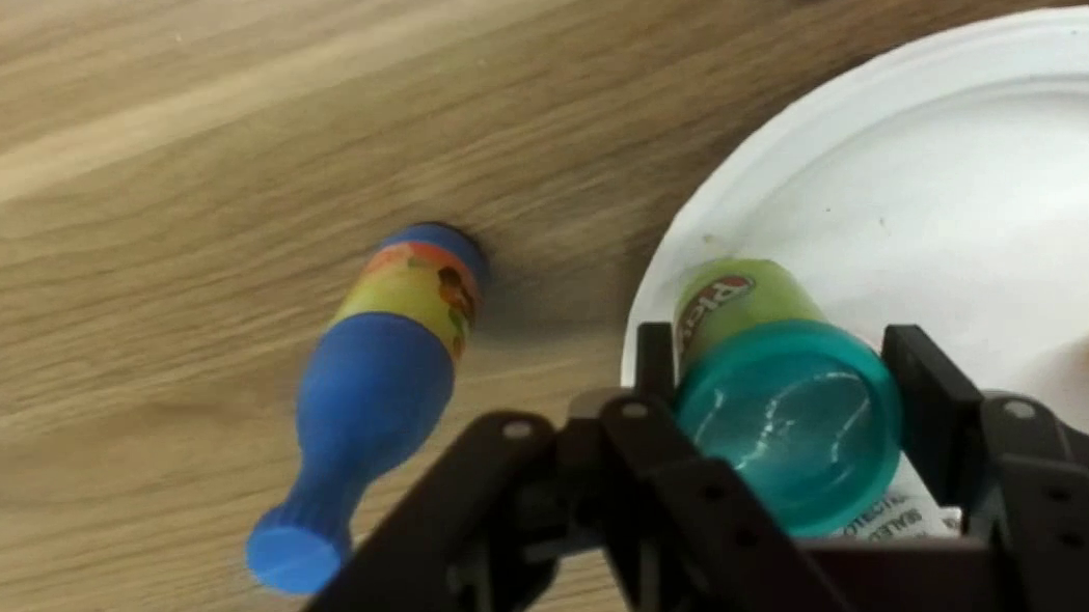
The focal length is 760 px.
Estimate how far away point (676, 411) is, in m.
0.148
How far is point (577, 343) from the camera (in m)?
0.244
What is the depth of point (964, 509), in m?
0.131
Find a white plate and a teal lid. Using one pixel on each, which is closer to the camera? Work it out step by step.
White plate: pixel (1034, 174), depth ≈ 21.8 cm
Teal lid: pixel (789, 410), depth ≈ 15.3 cm
Comparison: 15.3 < 21.8
Closer to the camera: teal lid
